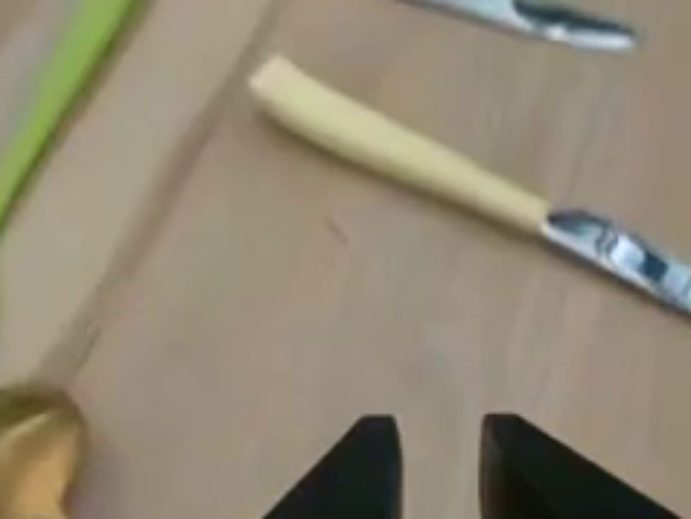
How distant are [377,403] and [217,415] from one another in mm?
47

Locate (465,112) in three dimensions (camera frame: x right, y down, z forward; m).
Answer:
(0.042, -0.051, 0.335)

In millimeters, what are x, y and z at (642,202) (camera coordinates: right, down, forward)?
(98, -18, 313)

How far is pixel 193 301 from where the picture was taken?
0.297 m

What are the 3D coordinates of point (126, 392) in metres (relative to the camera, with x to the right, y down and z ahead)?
(-0.065, 0.040, 0.282)

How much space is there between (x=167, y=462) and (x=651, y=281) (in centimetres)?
15.5

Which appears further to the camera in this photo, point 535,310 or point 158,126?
point 158,126

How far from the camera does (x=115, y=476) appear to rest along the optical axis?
268mm

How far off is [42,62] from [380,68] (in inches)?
4.93

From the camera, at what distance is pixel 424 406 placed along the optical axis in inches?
10.89

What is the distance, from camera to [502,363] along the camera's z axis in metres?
0.284

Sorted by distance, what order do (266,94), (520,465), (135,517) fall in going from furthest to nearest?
(266,94) > (135,517) > (520,465)

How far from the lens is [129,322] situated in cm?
29.4

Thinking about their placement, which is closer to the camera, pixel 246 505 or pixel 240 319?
pixel 246 505

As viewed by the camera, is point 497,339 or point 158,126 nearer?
point 497,339

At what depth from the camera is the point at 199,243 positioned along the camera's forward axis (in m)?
0.309

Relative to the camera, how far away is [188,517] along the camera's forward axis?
26.1cm

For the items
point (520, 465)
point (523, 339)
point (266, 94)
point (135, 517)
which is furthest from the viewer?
point (266, 94)

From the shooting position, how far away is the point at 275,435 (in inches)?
10.76

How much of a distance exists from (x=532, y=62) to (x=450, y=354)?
0.122 meters

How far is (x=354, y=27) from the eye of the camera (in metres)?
0.358

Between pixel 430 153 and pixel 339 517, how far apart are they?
0.797 ft
